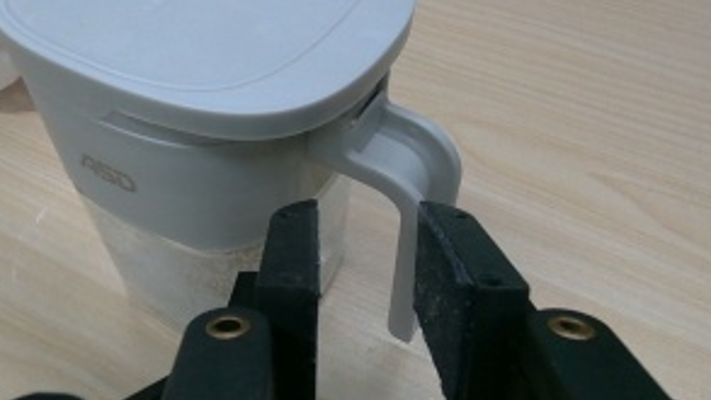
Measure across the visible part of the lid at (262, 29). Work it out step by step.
Real span ≈ 8.7 cm
Endpoints: (1, 29), (406, 29)
Span in the image = 406 - 1 = 405 px
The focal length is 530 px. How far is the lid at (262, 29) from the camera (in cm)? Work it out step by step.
Distance from the camera = focal length * real span / span in the image = 530 * 8.7 / 405 = 11.4 cm
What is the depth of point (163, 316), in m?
0.189
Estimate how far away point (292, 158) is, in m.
0.102
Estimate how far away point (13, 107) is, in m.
0.259
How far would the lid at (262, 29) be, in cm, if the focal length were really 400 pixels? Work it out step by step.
Distance from the camera = focal length * real span / span in the image = 400 * 8.7 / 405 = 8.6 cm
